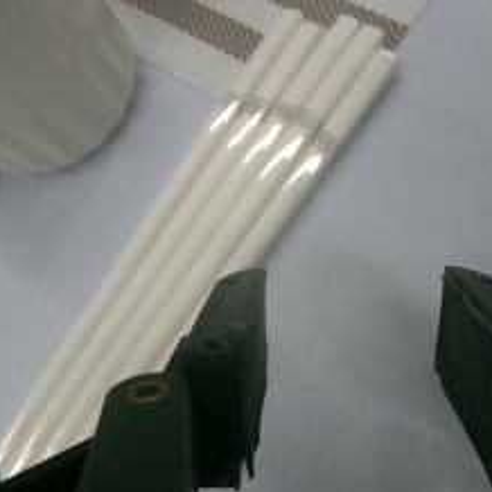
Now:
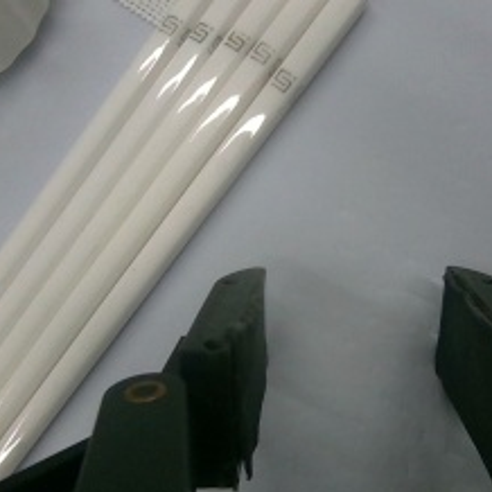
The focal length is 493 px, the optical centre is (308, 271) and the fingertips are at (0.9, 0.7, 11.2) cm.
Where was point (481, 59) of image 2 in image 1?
out of view
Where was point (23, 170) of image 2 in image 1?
[113, 225]
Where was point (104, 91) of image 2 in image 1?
[178, 156]
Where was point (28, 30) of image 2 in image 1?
[117, 112]
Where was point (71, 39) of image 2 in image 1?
[151, 116]
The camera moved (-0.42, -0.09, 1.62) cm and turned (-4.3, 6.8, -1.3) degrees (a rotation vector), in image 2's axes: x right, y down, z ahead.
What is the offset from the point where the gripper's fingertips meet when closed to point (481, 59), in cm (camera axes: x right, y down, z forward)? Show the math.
Match in image 1: out of view, so can't triangulate
Depth by eye ≈ 12.1 cm
Right of the camera = (x − centre x) × depth / focal length = (481 − 308) × 12.1 / 493 = 4.2 cm
Down from the camera = (y − centre y) × depth / focal length = (59 − 271) × 12.1 / 493 = -5.2 cm
Offset = (right, down, depth) − fingertips = (4.2, -5.2, 12.1) − (0.9, 0.7, 11.2) = (3.3, -5.9, 0.9) cm
Between the fingers? no
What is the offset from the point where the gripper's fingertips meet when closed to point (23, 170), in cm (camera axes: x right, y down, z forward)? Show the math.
Match in image 1: (113, 225)
Lens distortion: small
Without the rotation = (113, 225) rotated by (4.3, -6.8, 1.3) degrees = (41, 178)
Parallax in x = 41 − 23 = 18 px
Pixels from centre = 41 − 308 = -267 px
Depth = (focal length × move right − pixels from centre × move ahead) / parallax = (493 × (-0.42) − (-267) × 1.62) / 18 = (-207.06 − (-432.54)) / 18 = 225.48 / 18 = 12.5 cm
Right of the camera = (x − centre x) × depth / focal length = (23 − 308) × 12.5 / 493 = -7.2 cm
Down from the camera = (y − centre y) × depth / focal length = (170 − 271) × 12.5 / 493 = -2.6 cm
Offset = (right, down, depth) − fingertips = (-7.2, -2.6, 12.5) − (0.9, 0.7, 11.2) = (-8.1, -3.3, 1.3) cm
Between the fingers? no
